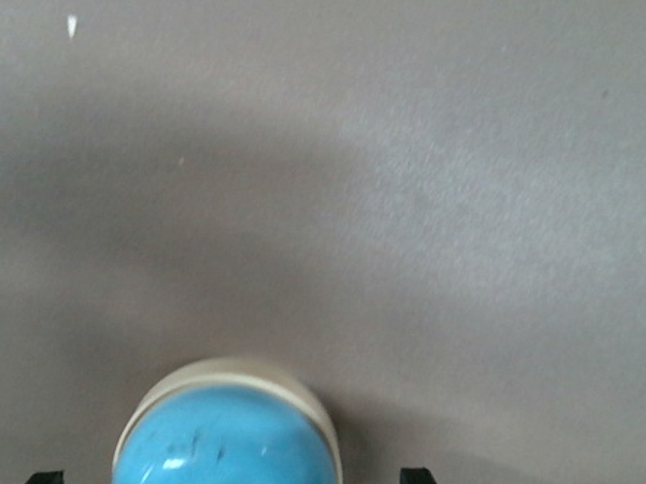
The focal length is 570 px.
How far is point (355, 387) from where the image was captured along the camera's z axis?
16.1 cm

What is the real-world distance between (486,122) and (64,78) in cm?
11.3

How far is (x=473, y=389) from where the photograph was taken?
0.162m

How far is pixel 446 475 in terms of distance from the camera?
0.539 feet

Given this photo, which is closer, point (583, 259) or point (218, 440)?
point (218, 440)

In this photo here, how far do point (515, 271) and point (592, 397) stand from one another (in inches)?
1.68

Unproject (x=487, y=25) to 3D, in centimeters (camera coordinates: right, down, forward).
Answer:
(4.2, -5.5, 15.4)

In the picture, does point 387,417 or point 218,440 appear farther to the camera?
point 387,417

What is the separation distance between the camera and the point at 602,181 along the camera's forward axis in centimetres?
15.9

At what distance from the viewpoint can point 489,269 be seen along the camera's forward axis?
15.9 cm

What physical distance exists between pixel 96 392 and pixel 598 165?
15.2 cm

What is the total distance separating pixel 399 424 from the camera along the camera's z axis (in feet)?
0.533

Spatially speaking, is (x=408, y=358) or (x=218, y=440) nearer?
(x=218, y=440)

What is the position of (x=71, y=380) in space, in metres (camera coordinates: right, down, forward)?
(-0.073, 0.040, 0.157)

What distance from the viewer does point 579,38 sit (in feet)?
0.508

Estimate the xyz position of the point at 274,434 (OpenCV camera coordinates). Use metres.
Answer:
(-0.012, 0.046, 0.132)

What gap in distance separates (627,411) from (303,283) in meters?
0.098

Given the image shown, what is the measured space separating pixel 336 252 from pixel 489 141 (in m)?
0.050

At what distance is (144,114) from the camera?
0.496ft

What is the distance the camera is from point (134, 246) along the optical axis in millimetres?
154

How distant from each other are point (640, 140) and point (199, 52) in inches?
4.66
